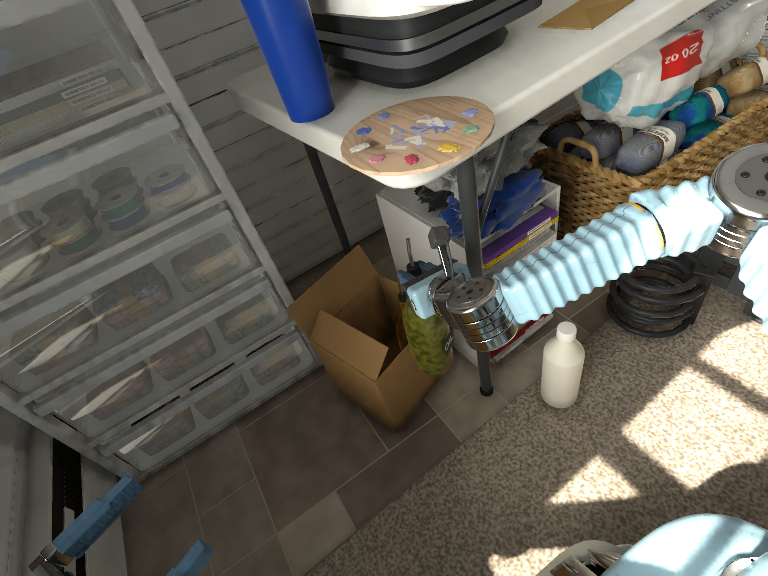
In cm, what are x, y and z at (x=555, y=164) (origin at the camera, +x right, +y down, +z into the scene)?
(49.4, -35.6, 122.2)

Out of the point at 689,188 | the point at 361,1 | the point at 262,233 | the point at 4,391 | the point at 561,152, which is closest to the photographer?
the point at 689,188

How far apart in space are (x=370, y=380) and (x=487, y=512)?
372 millimetres

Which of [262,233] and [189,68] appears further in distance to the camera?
[262,233]

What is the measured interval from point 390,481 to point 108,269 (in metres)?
0.75

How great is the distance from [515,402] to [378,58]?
2.719 ft

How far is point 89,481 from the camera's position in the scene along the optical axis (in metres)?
1.00

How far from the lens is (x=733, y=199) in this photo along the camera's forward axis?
0.43m

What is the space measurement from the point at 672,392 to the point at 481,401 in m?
0.44

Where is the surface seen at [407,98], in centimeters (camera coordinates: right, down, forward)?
(3.7, -29.8, 66.8)

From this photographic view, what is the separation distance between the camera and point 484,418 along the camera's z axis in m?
1.05

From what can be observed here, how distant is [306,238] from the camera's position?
1.52 meters

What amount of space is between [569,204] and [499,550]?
0.93 m

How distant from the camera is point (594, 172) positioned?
1.11 metres

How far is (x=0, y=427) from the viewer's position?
942 millimetres

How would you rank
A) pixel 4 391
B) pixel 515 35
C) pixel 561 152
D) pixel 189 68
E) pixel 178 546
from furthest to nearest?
1. pixel 561 152
2. pixel 189 68
3. pixel 178 546
4. pixel 4 391
5. pixel 515 35

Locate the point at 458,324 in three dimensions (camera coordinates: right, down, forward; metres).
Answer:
(0.091, 0.045, 0.521)

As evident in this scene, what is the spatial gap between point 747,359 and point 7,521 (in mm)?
1625

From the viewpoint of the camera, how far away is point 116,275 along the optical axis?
0.81 m

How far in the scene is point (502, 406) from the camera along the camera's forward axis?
3.488 ft

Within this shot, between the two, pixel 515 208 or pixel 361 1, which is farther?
pixel 515 208

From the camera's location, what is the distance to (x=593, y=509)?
86.3cm

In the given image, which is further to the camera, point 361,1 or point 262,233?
point 262,233
